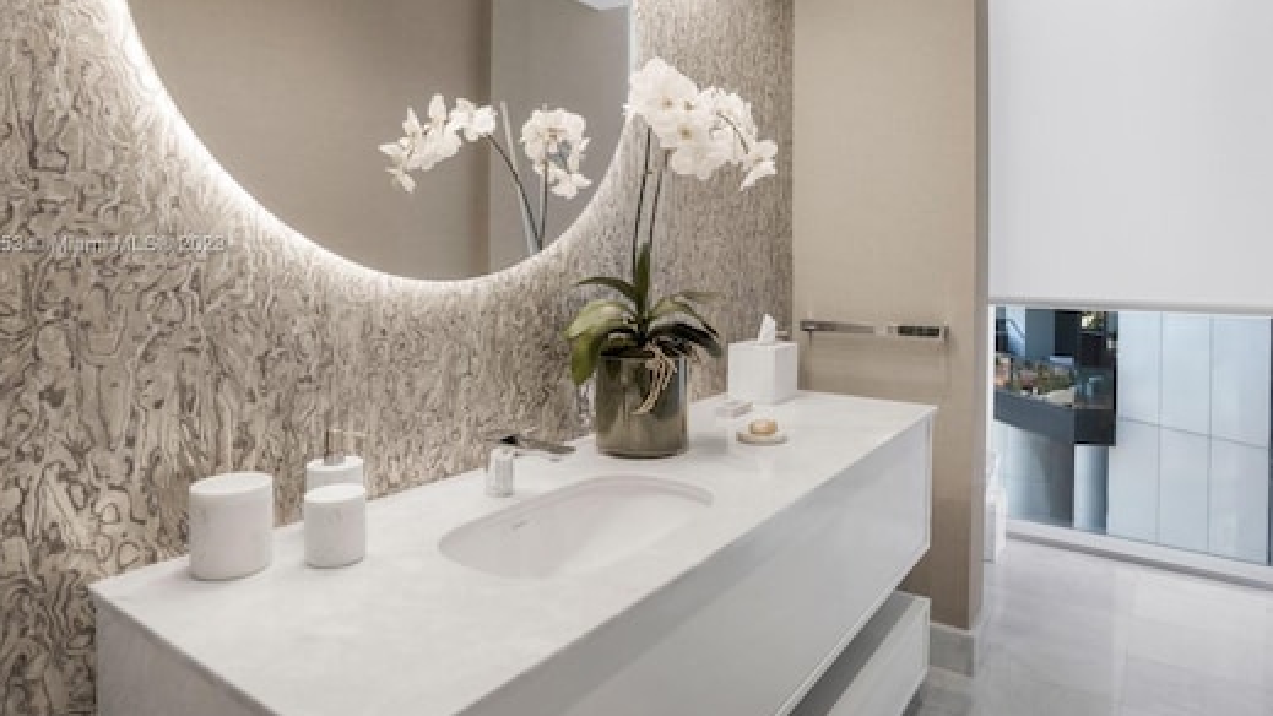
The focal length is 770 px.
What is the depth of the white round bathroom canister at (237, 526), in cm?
91.0
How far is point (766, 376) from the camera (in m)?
1.983
